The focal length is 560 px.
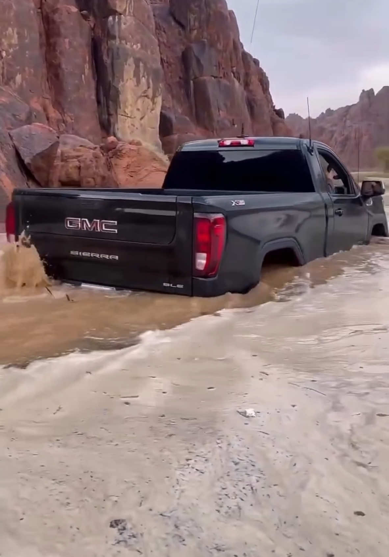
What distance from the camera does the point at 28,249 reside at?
476 cm

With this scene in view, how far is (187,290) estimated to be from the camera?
4078 millimetres

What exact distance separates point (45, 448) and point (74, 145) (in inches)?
610

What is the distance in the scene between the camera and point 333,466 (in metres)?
2.12

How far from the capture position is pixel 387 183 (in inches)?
1254

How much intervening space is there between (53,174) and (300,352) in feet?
40.1

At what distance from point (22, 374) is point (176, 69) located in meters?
34.8

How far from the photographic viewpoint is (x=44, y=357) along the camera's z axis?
3.26m

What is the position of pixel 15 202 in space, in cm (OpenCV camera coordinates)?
(-156, -66, 489)

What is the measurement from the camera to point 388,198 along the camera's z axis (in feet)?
66.4

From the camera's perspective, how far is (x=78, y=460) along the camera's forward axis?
215cm

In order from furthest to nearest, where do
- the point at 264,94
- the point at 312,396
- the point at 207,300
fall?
the point at 264,94 → the point at 207,300 → the point at 312,396

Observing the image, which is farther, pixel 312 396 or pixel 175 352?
pixel 175 352

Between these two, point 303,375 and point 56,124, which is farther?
point 56,124

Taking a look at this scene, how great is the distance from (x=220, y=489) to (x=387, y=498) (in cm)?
58

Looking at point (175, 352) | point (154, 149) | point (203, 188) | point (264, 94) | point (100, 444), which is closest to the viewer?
point (100, 444)

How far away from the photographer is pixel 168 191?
611 cm

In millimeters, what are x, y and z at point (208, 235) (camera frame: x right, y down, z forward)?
(99, -298, 3879)

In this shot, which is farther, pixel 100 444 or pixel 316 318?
pixel 316 318

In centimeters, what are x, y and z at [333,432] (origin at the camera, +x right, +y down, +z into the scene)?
(59, 66, 238)

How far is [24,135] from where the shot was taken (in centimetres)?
1429

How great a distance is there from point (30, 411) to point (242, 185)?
381 centimetres

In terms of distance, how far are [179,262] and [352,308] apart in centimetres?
146
